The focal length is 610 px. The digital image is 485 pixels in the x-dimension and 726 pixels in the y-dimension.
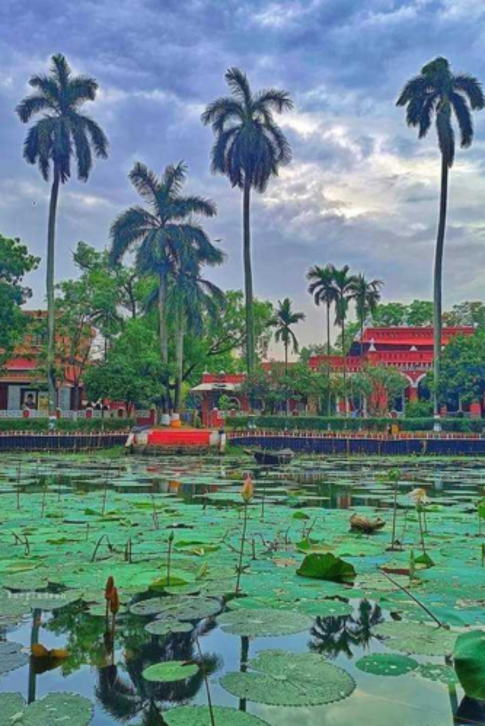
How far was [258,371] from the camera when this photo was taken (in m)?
29.1

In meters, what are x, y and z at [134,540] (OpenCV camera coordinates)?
(-0.91, 1.50, 5.10)

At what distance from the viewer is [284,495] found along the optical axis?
9067mm

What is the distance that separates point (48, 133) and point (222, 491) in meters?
22.4

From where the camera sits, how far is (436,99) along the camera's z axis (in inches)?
1144

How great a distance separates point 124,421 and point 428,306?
3051cm

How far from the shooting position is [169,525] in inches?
235

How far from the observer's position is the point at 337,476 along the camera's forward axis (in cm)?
1289

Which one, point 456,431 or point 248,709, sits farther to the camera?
point 456,431

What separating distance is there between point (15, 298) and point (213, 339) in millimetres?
13491

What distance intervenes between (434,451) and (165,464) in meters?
11.4

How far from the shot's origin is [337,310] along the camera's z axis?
1402 inches

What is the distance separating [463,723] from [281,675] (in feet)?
2.21

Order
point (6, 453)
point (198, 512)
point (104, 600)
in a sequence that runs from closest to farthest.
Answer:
point (104, 600) < point (198, 512) < point (6, 453)

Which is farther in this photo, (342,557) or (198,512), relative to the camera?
(198,512)

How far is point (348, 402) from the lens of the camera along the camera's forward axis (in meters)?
35.4

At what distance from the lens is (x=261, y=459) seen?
17296 millimetres

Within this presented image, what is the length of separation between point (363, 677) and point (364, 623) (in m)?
0.72

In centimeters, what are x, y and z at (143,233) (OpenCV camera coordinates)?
(-470, -614, 2903)

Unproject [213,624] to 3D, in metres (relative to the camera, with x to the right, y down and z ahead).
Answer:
(-0.15, 1.33, 3.04)

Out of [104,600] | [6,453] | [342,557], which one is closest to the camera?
[104,600]

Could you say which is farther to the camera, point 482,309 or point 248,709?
point 482,309

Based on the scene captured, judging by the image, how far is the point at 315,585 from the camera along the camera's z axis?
3.74m
